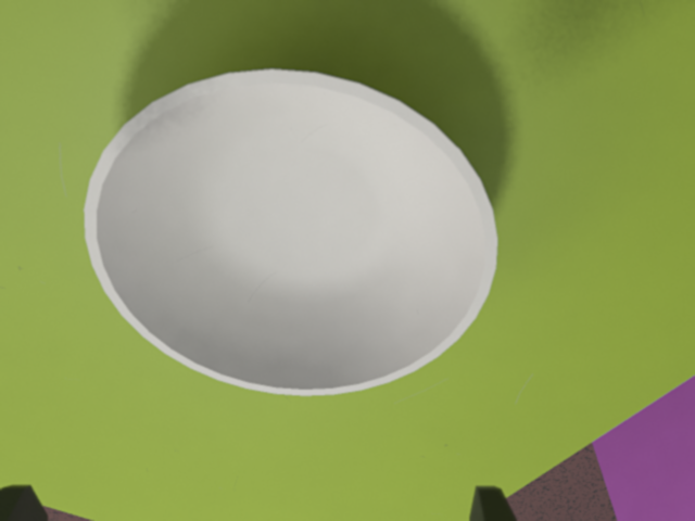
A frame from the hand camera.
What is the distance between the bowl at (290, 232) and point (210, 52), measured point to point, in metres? Approx. 0.058 m.
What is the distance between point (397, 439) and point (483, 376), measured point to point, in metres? Approx. 0.052 m.
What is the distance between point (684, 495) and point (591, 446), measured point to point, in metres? Approx. 0.321 m.
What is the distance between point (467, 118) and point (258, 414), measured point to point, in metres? Approx. 0.152 m.
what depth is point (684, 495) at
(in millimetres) Approx. 1296 mm.
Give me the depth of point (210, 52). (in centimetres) Approx. 15.9 cm.
